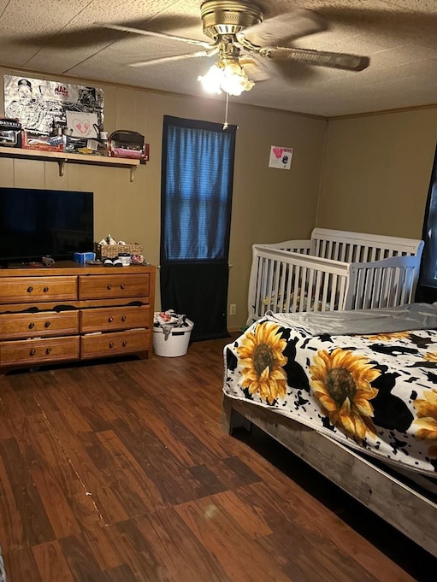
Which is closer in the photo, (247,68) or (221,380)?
(247,68)

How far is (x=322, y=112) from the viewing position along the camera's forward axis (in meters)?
4.57

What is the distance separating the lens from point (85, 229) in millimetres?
3826

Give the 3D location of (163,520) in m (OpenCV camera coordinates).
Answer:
(-0.24, 0.99, 2.10)

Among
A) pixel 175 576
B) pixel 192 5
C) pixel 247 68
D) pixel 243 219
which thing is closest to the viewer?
pixel 175 576

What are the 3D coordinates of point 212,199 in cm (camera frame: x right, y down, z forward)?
(-6, -85, 450)

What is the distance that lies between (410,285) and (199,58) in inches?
95.9

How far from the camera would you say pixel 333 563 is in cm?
190

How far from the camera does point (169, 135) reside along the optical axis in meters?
4.19

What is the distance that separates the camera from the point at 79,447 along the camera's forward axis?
262 centimetres

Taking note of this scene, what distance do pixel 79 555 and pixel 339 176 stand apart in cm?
405

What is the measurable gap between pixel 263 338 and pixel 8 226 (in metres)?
2.05

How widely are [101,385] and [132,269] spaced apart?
3.05 ft

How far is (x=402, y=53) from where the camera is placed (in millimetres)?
2630

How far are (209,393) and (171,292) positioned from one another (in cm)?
130

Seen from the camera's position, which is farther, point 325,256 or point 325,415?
point 325,256

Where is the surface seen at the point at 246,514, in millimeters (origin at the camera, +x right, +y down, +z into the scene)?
(126, 998, 2167)

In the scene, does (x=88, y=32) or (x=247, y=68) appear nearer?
(x=88, y=32)

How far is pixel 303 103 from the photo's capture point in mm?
4205

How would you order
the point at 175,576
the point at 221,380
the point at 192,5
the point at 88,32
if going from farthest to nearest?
the point at 221,380 → the point at 88,32 → the point at 192,5 → the point at 175,576

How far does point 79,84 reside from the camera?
3.75 m

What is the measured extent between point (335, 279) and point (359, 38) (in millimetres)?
1739

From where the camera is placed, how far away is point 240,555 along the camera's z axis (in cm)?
192
